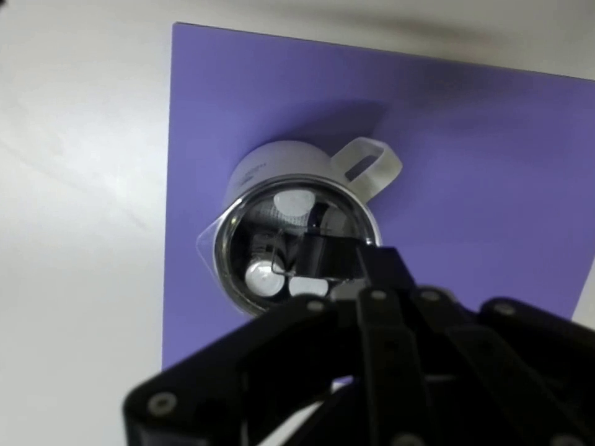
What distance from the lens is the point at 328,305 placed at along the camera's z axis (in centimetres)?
12.1

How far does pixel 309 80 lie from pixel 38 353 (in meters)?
0.289

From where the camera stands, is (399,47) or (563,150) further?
(563,150)

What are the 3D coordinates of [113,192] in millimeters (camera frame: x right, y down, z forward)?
(-126, -21, 311)

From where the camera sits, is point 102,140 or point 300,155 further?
point 102,140

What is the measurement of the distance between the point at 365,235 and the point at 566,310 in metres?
0.240

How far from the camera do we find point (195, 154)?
30.5 cm

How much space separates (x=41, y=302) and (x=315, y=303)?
0.293 meters

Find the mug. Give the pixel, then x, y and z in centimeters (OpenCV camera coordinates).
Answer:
[282,158], at (-0.8, -3.5, 25.0)

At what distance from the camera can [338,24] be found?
0.284 m

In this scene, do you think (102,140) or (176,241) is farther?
(176,241)

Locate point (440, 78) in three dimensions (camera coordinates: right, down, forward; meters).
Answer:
(0.094, -0.095, 0.300)

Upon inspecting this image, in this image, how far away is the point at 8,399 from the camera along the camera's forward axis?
36.3cm

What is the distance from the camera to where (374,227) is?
22.6cm

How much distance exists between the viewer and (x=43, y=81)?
28.3cm

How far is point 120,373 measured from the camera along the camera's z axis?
36.2 centimetres

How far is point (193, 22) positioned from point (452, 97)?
17.3cm

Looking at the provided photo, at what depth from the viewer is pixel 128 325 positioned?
1.140 ft
